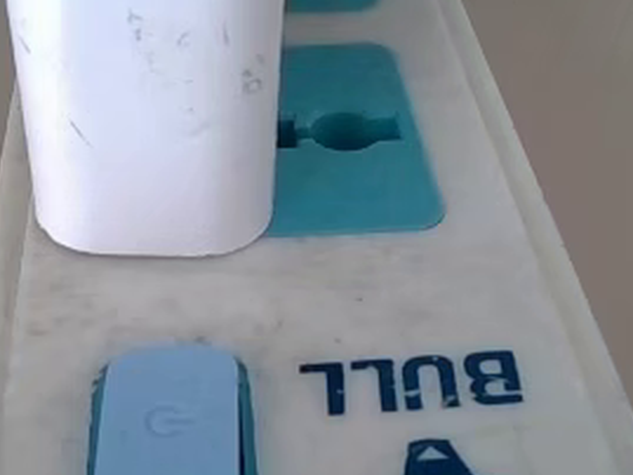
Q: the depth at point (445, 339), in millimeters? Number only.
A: 80
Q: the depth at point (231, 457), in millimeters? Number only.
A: 67
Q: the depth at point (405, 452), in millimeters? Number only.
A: 72
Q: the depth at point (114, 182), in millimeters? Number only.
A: 79
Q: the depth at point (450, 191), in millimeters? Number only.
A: 94
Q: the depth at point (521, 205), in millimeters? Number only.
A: 94
